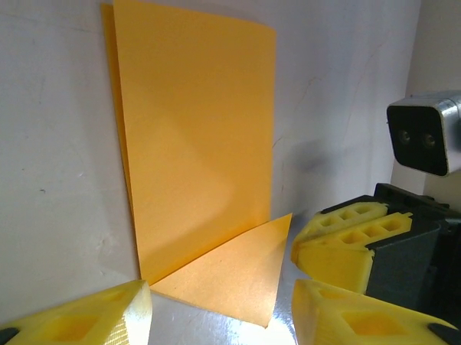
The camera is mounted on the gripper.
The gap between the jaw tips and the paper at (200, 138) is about 2.6 in.
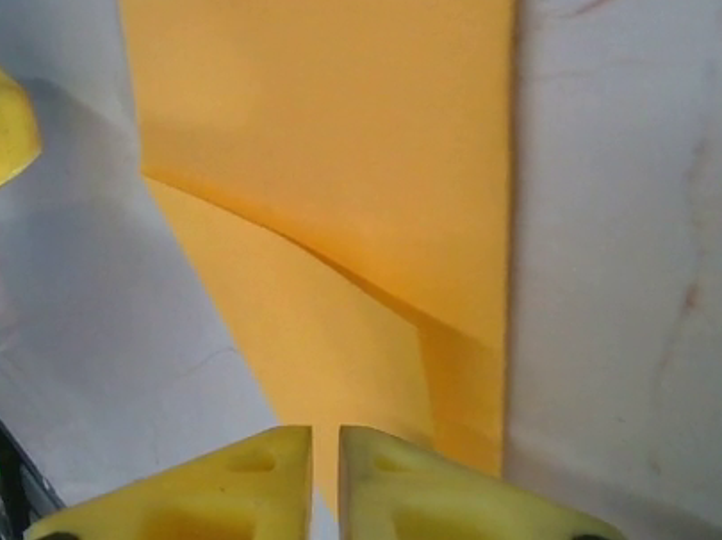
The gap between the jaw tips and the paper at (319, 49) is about 2.4 in.
